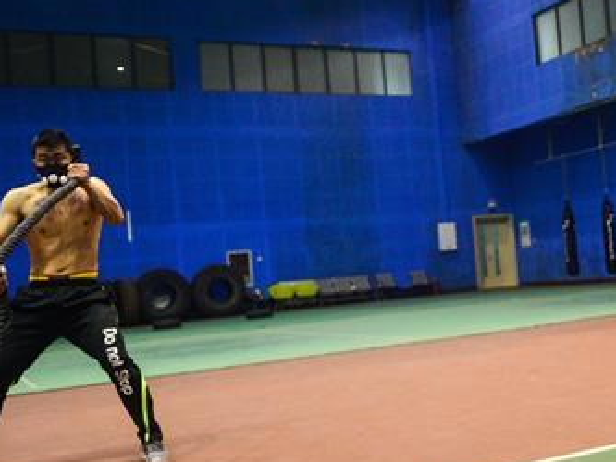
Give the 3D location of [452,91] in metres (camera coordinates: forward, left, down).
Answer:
(26.66, -4.56, -4.40)

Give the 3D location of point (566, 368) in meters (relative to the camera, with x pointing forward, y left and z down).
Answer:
(7.16, -2.24, 1.20)

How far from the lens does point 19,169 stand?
22.2 m

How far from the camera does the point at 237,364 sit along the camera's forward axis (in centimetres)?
1056

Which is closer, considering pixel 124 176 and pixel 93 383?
pixel 93 383

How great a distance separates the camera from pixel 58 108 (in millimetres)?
22572

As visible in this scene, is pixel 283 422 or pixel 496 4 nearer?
pixel 283 422

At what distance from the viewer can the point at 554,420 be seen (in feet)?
16.7

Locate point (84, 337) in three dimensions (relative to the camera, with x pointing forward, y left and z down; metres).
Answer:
(5.56, 1.28, 0.64)

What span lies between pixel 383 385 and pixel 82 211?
301 centimetres

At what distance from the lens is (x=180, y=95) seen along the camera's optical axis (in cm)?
2364

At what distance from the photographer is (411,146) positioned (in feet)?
85.5

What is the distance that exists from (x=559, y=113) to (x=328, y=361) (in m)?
14.3

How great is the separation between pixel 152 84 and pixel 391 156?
6.91m

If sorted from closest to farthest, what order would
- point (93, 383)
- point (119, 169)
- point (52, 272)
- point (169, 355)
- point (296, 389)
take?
point (52, 272), point (296, 389), point (93, 383), point (169, 355), point (119, 169)

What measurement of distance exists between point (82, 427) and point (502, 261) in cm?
2116

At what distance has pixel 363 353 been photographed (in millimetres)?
10384

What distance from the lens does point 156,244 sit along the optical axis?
75.5 feet

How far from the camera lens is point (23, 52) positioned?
2259cm

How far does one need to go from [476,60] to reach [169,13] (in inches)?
344

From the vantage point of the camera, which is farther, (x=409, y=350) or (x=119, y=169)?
(x=119, y=169)

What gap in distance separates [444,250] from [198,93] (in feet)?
27.5

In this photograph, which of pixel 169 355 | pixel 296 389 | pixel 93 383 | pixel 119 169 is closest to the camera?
pixel 296 389
